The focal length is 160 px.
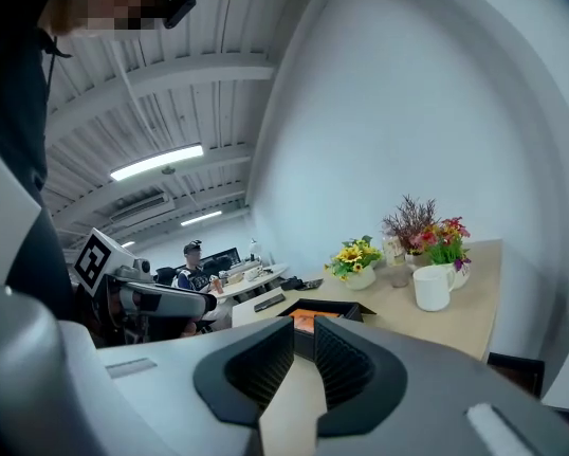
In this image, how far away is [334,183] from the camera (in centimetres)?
127.8

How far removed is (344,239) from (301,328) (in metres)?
1.153

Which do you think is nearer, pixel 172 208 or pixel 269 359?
pixel 269 359

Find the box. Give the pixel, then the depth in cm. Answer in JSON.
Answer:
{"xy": [340, 309], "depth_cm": 34.3}

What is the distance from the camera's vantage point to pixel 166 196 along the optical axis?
3.291 meters

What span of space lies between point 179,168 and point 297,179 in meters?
2.179

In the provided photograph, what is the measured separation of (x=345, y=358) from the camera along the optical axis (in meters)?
0.063

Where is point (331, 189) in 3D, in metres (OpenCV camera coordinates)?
(0.406, -0.339, 1.338)

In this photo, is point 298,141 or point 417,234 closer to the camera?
point 417,234

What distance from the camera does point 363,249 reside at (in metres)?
0.565

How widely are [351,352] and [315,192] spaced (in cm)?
158.9

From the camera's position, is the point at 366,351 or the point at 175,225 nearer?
the point at 366,351

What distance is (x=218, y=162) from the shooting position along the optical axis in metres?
2.807

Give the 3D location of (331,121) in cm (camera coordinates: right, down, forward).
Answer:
(34.5, -84.2, 109.0)

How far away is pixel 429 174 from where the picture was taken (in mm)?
575

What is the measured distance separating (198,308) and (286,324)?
0.121 metres

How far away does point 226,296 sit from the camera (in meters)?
1.313

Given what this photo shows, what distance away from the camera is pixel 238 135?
8.976ft
